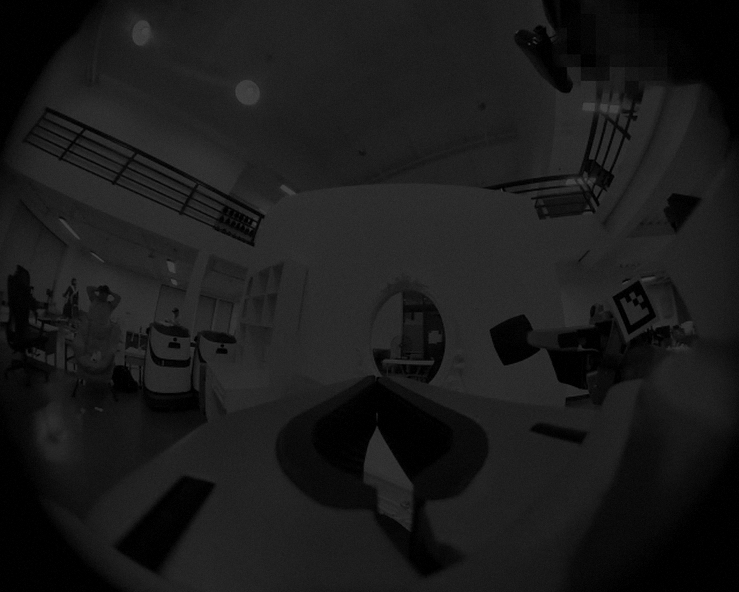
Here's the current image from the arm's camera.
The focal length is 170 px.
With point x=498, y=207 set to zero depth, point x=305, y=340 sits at 0.60 meters.
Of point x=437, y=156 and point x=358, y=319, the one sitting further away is point x=437, y=156.
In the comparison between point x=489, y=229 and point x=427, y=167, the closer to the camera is point x=489, y=229.
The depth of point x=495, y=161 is 3.69 meters.
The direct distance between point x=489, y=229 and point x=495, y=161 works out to 5.36 meters.
